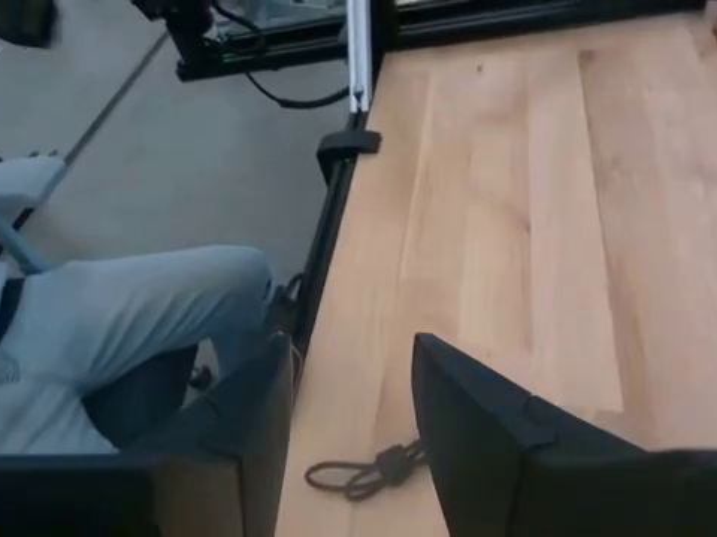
> What's the camera's distance to point (211, 431)?
A) 11.5 cm B) 6.1 cm
B) 6.1 cm
> Depth estimate for point (177, 391), please.
A) 132.7 cm B) 390.7 cm C) 77.3 cm D) 227.7 cm
C) 77.3 cm
> How far does the camera sit from point (166, 328)?
A) 74.3 cm B) 34.0 cm
A) 74.3 cm
> Distance of point (423, 349) from the lens?
A) 43.7 cm B) 10.1 cm C) 21.0 cm D) 4.8 cm
B) 10.1 cm
> From point (423, 349), how far is point (211, 431)?
A) 11.1 cm B) 5.1 cm
B) 5.1 cm
> Depth of point (363, 503) from the viewer?
A) 60.1 cm B) 27.9 cm C) 129.4 cm D) 13.0 cm
B) 27.9 cm
